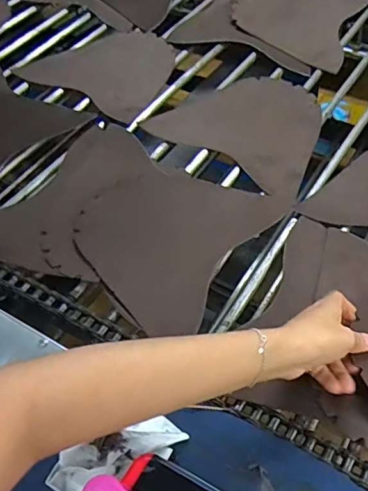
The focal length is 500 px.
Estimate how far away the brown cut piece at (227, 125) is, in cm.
73.5
